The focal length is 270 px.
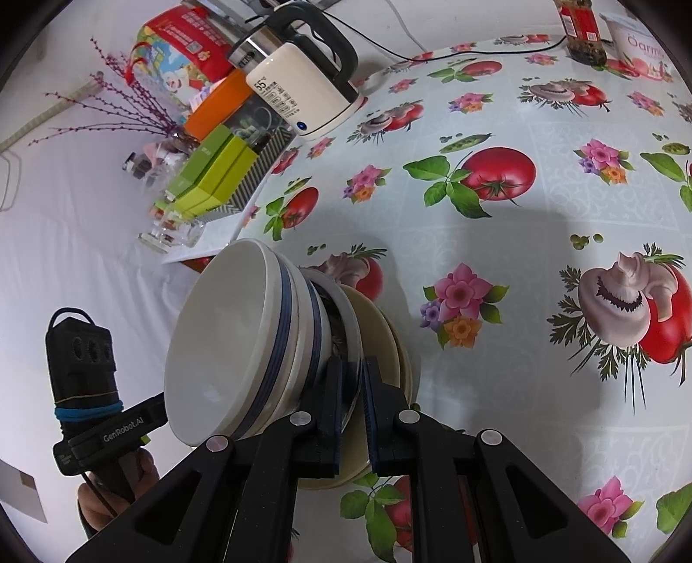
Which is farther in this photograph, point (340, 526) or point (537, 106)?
point (537, 106)

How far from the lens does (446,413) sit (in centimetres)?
13.7

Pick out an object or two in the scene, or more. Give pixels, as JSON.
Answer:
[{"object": "black handle", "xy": [342, 44]}]

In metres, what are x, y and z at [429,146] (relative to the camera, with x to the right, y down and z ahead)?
(0.087, -0.142, 0.247)

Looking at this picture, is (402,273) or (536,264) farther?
(402,273)

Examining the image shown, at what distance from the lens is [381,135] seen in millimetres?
308

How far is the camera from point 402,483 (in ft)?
0.42

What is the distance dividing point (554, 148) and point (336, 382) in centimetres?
24.7

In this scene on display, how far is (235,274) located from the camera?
152mm

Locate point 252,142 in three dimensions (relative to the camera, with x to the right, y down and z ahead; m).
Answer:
(-0.210, -0.316, 0.524)

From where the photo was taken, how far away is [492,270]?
0.16 meters

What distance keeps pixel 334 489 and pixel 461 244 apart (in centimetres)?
20.2

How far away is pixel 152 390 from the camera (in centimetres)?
88.2

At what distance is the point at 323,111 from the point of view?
15.24 inches

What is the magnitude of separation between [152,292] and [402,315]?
1.10 meters

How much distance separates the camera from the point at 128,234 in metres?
0.80

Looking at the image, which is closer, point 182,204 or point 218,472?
point 218,472

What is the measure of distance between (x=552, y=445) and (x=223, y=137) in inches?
25.92
